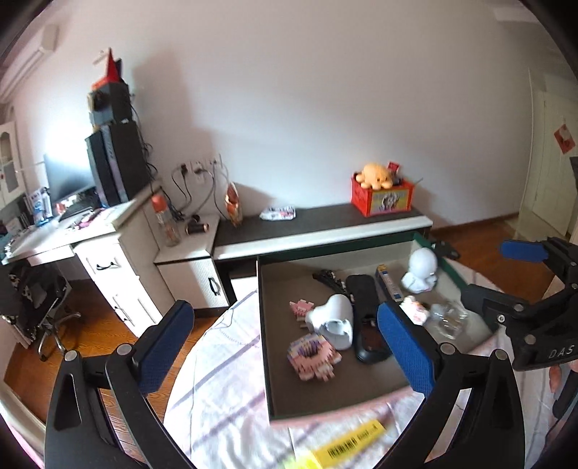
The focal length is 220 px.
[request] Compute the depth of the long low cabinet at column 318, row 225 in camera coordinates.
[A] 2044 mm
[B] 1137 mm
[reply] B
[request] Work out how far the plain white wall at column 325, row 90 is from the camera's viewpoint.
[A] 992 mm
[B] 469 mm
[C] 682 mm
[reply] A
[request] Tell me how far into the scene pixel column 283, row 387 sits, measured from the camera.
[A] 397 mm
[B] 200 mm
[reply] B
[request] How far does pixel column 437, row 274 sit from the plain white wall at column 325, row 90?
[A] 654 mm
[B] 1103 mm
[reply] B
[request] Range to pixel column 251, row 412?
[A] 30 mm
[B] 100 mm
[C] 54 mm
[D] 183 mm
[reply] D
[request] Work out which of pixel column 437, row 274 and pixel column 302, row 49 is closer to the camera.
[A] pixel column 437, row 274
[B] pixel column 302, row 49
[reply] A
